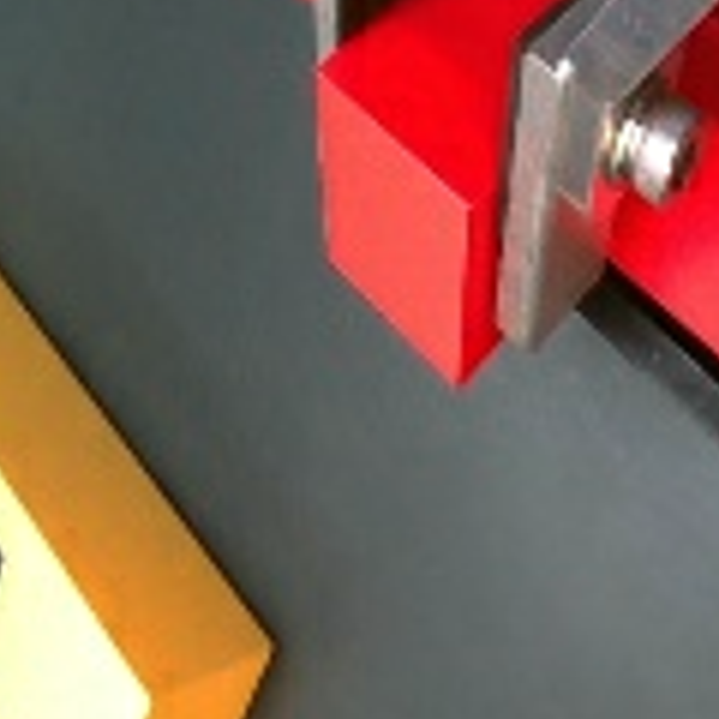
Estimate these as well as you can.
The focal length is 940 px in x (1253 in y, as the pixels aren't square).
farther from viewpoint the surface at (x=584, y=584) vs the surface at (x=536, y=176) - The surface at (x=584, y=584)
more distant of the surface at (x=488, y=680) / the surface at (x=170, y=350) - The surface at (x=170, y=350)
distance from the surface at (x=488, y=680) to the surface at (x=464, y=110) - 137 millimetres
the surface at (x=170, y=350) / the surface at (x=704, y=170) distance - 195 millimetres
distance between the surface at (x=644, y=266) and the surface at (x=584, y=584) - 92 millimetres
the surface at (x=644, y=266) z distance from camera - 155 millimetres
